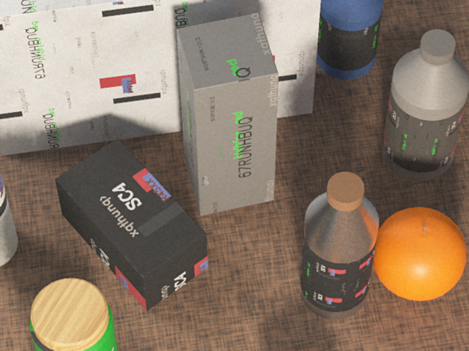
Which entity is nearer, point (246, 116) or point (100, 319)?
point (100, 319)

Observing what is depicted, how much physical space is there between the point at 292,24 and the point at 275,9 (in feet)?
0.096

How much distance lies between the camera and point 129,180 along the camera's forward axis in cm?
130.2

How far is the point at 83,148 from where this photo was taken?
4.591ft

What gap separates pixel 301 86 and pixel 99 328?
35.2 cm

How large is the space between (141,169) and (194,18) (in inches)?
5.82

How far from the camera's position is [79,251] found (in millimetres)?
1337

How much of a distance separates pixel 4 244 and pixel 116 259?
0.105 m

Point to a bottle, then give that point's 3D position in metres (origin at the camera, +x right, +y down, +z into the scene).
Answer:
(426, 109), at (0.170, -0.059, 1.278)

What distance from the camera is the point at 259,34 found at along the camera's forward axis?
121.7cm

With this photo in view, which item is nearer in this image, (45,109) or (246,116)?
(246,116)

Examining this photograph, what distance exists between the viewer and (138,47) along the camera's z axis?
1287 millimetres

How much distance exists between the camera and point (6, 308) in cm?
130.6

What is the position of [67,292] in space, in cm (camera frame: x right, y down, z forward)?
(-13.6, 9.5, 117.0)

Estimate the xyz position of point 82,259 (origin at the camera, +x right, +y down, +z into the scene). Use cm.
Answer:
(-14.1, 7.8, 133.3)

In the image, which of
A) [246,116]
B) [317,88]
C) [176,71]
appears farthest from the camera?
[317,88]

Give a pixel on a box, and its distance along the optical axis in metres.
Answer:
(229,112), 1.225 metres

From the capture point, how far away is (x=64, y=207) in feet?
4.374

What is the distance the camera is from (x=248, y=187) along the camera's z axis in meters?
1.335
